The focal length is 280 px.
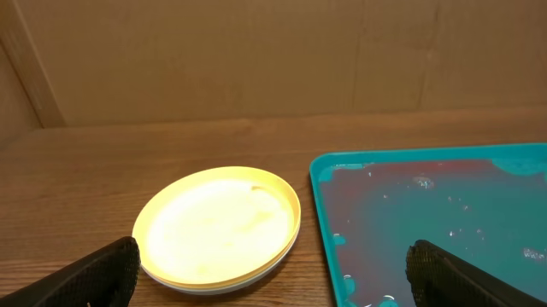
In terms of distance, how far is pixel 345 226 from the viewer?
322mm

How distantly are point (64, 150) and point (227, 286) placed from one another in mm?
486

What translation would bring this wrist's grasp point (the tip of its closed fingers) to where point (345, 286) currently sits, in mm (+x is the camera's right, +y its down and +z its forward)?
(66, 90, 162)

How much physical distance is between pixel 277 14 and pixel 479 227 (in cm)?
47.1

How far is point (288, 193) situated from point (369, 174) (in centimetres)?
13.8

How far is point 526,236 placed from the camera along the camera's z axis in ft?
0.963

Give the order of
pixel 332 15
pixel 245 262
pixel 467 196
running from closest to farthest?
pixel 245 262
pixel 467 196
pixel 332 15

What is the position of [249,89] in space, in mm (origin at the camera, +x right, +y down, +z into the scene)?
(-57, -141, 599)

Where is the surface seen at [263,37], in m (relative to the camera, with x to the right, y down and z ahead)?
(-0.024, -0.231, 0.548)

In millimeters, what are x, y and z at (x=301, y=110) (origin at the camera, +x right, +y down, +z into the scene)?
(57, -99, 623)

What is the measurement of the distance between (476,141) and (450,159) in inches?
3.82

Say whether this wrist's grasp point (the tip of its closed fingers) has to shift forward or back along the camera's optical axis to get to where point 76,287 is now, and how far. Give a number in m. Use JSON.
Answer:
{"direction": "back", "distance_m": 0.030}

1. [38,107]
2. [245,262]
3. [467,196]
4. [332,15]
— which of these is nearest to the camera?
[245,262]

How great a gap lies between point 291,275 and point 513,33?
2.092ft

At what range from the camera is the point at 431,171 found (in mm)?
404

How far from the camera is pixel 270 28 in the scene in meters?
0.540

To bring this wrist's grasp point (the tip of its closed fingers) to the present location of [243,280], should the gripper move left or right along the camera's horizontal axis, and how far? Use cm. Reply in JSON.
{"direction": "left", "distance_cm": 2.8}

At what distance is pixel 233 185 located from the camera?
378 mm

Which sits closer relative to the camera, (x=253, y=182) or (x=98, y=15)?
(x=253, y=182)

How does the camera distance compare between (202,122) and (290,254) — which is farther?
(202,122)

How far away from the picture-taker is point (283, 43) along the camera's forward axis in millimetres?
553

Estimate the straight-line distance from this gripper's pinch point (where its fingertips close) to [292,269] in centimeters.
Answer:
20.1

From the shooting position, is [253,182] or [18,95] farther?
[18,95]

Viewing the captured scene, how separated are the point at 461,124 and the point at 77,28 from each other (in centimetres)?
78.2

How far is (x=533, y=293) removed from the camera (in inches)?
9.51

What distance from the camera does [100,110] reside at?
62.6 centimetres

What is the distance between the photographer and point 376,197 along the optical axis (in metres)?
0.361
